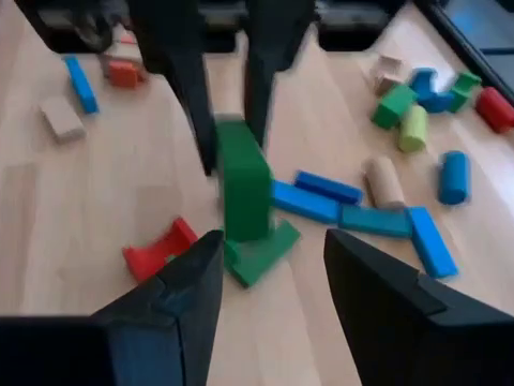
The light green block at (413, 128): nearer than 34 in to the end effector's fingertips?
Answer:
Yes.
